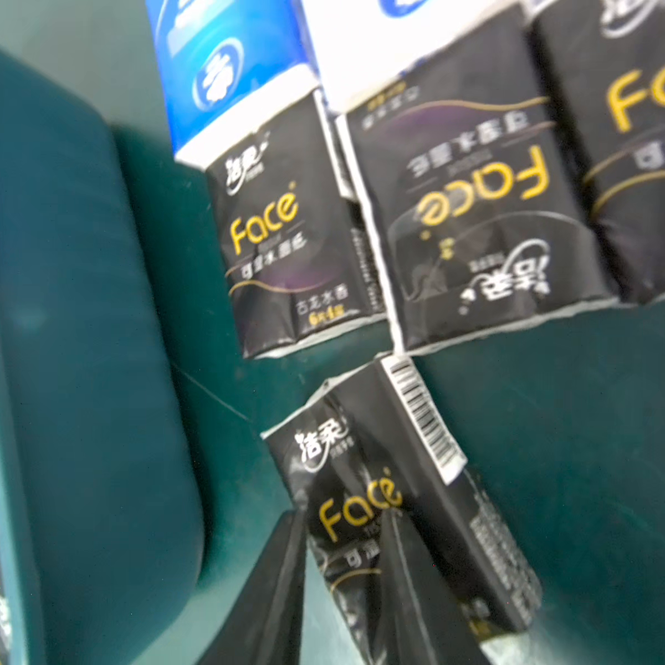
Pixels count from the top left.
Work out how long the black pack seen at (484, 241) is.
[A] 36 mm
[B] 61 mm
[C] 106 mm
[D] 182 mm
[B] 61 mm
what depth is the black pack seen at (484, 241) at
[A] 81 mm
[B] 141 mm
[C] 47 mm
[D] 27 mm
[A] 81 mm
